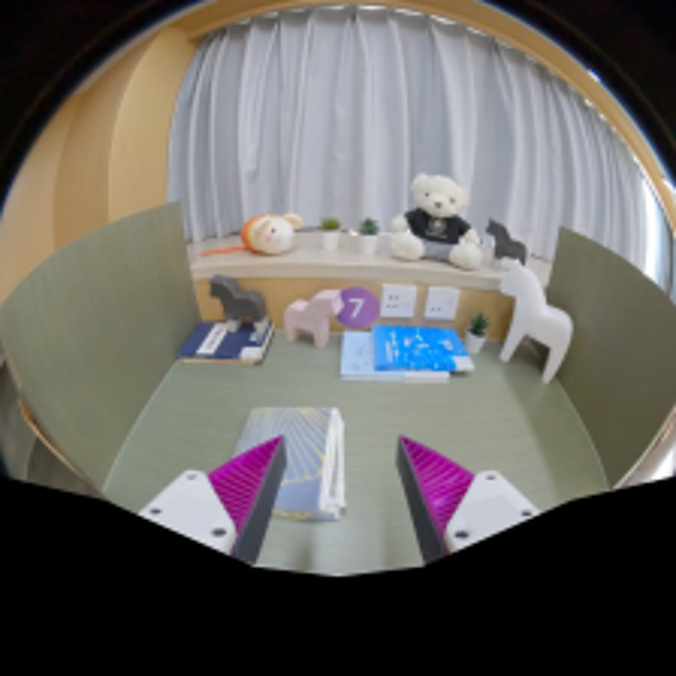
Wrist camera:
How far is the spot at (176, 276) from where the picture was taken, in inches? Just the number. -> 22.8
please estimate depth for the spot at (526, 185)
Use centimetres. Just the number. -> 78.0
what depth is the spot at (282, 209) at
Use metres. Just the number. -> 1.001
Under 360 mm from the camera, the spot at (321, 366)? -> no
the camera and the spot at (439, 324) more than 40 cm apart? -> yes
